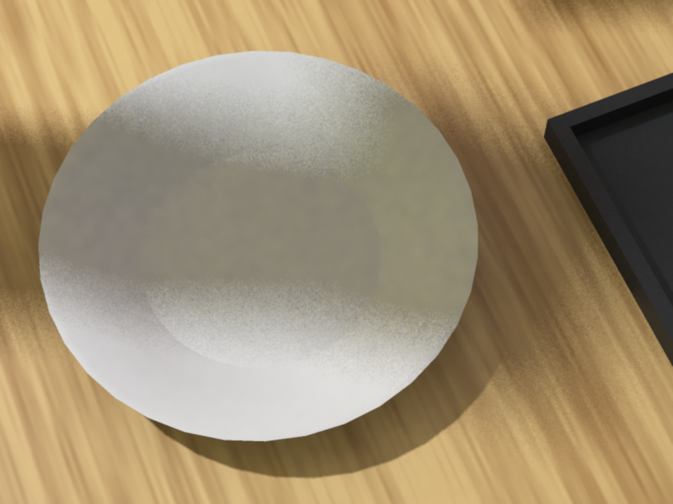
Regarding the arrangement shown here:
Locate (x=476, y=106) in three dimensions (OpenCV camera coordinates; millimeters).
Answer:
(57, -59, 650)

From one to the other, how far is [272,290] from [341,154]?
0.064m

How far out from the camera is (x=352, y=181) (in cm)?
62.9

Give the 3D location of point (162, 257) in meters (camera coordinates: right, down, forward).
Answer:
(-0.067, 0.002, 0.615)

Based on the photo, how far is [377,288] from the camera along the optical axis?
1.996ft

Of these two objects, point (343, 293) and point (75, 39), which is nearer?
point (343, 293)

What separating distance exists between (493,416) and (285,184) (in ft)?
0.406

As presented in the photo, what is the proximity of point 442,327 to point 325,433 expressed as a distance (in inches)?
2.28

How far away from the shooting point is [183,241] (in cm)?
61.8

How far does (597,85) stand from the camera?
654 mm

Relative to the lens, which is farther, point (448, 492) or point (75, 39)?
point (75, 39)

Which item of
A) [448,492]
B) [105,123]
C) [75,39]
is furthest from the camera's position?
[75,39]

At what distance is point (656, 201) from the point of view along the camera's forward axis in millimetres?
626

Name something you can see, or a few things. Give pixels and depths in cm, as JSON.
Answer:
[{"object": "plate", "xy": [258, 246], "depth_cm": 61.7}]

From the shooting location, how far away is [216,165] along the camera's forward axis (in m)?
0.634

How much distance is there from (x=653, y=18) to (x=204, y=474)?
0.269 m

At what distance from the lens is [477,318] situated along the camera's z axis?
607 millimetres

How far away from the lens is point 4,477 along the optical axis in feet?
1.902
